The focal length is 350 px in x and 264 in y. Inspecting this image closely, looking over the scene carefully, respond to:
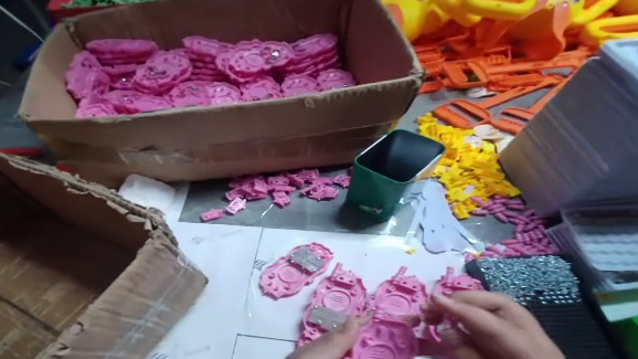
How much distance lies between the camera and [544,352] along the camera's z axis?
20.2 centimetres

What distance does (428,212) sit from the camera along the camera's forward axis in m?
0.452

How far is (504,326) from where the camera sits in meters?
0.207

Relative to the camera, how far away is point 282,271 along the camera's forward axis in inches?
14.79

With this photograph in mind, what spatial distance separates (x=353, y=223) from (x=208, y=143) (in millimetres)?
211

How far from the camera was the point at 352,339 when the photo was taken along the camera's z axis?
215 millimetres

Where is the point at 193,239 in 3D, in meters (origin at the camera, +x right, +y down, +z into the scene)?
(-0.155, 0.096, 0.408)

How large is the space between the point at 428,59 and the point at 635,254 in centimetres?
44.3

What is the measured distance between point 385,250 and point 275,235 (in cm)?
12.9

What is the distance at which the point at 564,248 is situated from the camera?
40.9 cm

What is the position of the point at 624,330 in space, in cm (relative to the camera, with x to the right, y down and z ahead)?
(27.2, 18.2, 33.8)

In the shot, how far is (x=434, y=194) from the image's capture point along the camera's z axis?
472 mm

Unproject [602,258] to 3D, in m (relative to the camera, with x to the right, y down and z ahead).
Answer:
(0.270, 0.106, 0.380)

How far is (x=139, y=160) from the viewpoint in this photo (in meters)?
0.401

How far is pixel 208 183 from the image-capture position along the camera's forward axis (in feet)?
1.564
